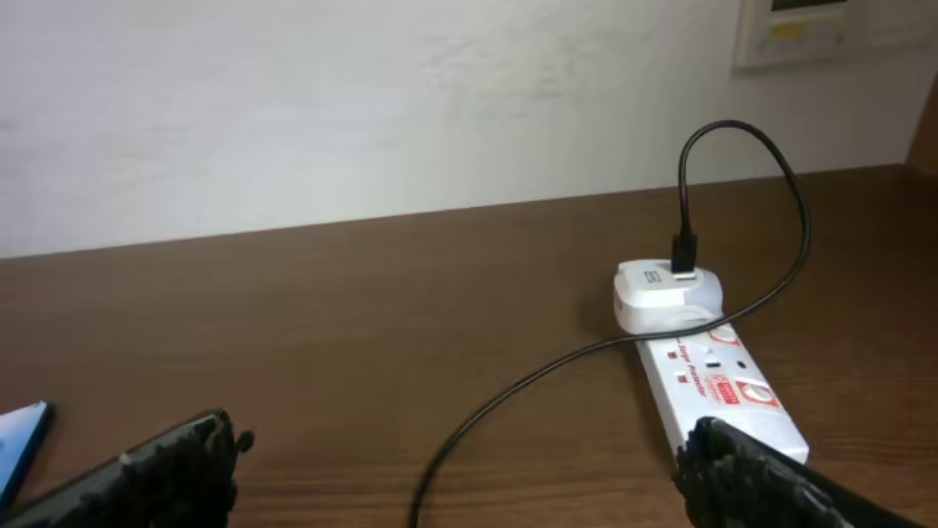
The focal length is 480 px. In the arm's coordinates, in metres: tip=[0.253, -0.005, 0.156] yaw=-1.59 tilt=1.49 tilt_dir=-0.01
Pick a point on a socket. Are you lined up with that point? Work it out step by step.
Socket: at (721, 387)
Spot straight below the gripper: below the picture
Error right in the picture ≈ 0.138 m
Error up in the picture ≈ 0.148 m
Picture right, in the arm's axes = (cos(yaw), sin(yaw)) = (cos(-1.59), sin(-1.59)) = (-0.019, -1.000)
Picture up, in the arm's axes = (-sin(yaw), cos(yaw)) = (1.000, -0.019)
Move = error right × picture right + error up × picture up = 0.138 × (-0.019, -1.000) + 0.148 × (1.000, -0.019) = (0.145, -0.141) m
Goal = tip + move = (0.253, -0.005) + (0.145, -0.141) = (0.398, -0.146) m
Distance to move = √(0.145² + (-0.141)²) = 0.202 m
Lined up (within 0.02 m)? 0.202 ≥ 0.02, so no
